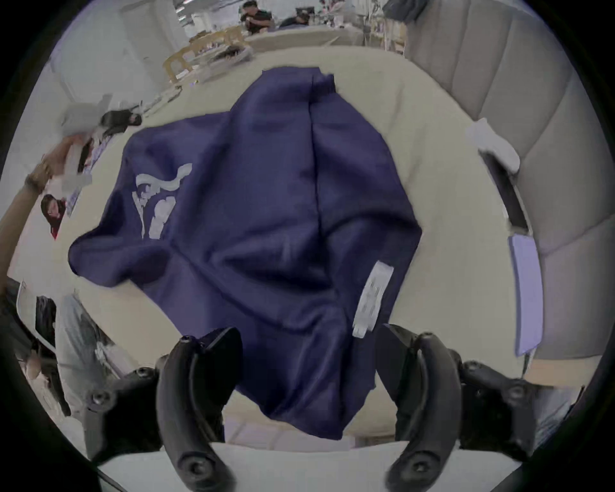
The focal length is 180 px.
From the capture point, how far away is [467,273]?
0.474 feet

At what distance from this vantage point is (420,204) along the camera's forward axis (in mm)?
177

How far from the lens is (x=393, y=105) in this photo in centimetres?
23.9

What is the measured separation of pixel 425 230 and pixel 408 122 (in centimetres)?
19.6

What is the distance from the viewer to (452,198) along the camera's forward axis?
0.171m

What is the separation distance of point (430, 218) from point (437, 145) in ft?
0.453

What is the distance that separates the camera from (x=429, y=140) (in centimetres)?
20.4

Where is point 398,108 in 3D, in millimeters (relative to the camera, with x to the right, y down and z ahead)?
(162, -246, 235)

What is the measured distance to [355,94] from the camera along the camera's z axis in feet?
0.844

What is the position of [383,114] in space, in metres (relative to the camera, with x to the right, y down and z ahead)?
(0.123, -0.215, 0.229)

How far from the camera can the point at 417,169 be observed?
0.188 m

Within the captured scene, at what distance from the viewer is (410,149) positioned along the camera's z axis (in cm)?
20.0

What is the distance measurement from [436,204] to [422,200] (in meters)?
0.019

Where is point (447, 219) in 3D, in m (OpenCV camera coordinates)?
(0.159, -0.031, 0.166)

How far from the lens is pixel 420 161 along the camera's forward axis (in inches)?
7.55
